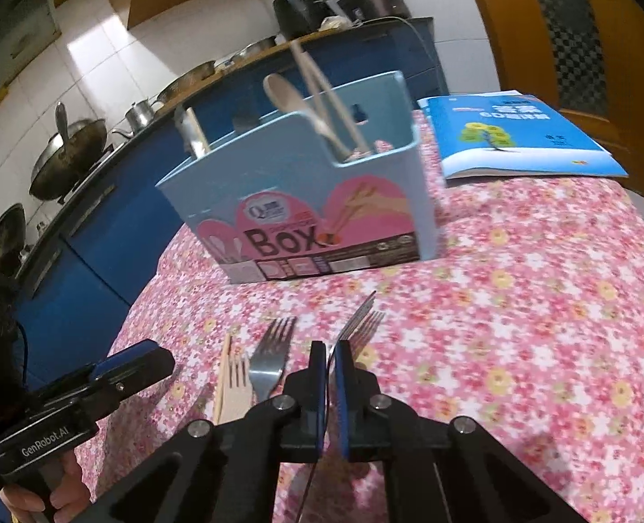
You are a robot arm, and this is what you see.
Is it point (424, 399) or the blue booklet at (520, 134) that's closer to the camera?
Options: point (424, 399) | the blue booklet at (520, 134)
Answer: point (424, 399)
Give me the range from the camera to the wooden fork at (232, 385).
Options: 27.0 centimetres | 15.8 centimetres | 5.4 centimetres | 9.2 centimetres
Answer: 15.8 centimetres
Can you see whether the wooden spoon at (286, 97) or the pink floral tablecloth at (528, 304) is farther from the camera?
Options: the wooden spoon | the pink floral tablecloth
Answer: the wooden spoon
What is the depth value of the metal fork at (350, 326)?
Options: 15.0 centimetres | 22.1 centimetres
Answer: 15.0 centimetres
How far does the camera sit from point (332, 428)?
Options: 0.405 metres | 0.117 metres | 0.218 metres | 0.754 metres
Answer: 0.117 metres
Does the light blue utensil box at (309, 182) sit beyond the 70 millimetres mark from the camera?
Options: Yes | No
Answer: Yes
